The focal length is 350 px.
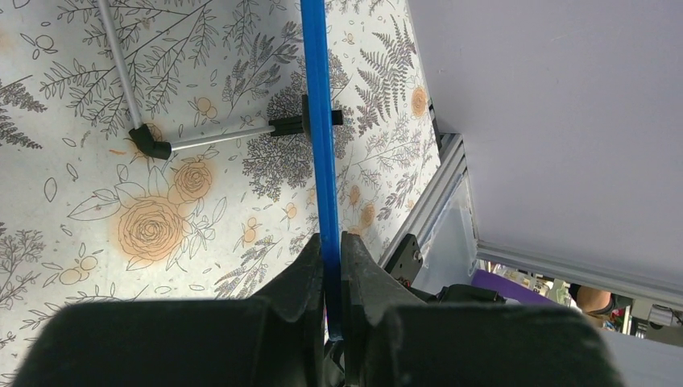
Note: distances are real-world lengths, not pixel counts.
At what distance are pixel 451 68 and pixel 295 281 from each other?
514 mm

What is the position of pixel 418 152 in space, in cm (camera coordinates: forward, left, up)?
(48.8, -10.6, 6.3)

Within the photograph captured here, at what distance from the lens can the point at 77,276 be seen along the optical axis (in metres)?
0.193

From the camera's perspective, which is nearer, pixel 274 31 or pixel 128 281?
pixel 128 281

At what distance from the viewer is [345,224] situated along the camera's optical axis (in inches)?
14.96

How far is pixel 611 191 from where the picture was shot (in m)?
0.526

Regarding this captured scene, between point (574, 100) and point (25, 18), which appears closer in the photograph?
point (25, 18)

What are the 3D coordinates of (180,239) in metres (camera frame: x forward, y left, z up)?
(0.237, 0.112, -0.029)

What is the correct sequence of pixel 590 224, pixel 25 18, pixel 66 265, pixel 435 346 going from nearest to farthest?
pixel 435 346, pixel 25 18, pixel 66 265, pixel 590 224

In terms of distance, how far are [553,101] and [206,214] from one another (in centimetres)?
47.7

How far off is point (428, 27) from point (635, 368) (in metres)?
0.438

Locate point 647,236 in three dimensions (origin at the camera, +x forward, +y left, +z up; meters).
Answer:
(0.547, -0.485, -0.063)

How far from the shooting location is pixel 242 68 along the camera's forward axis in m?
0.255

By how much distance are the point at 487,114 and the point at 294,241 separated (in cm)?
39.3

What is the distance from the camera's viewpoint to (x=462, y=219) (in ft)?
2.170

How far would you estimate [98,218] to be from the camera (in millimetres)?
197

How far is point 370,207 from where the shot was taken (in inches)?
16.25

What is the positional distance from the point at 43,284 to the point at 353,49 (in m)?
0.308

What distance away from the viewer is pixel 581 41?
41.0 centimetres

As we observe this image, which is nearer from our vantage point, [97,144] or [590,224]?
[97,144]

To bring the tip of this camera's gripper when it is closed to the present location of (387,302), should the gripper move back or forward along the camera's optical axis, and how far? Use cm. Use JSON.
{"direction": "back", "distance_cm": 7.5}

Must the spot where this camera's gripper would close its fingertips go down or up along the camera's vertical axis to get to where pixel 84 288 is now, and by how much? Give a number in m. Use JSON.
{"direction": "down", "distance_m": 0.034}

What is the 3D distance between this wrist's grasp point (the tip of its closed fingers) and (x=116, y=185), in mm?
143

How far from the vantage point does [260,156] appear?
0.279 metres

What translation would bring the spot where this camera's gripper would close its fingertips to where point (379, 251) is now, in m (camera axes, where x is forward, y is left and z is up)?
(0.296, -0.049, -0.051)

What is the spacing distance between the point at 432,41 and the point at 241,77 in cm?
34.3

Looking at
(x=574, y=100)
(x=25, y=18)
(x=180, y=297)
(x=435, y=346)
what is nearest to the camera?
(x=435, y=346)
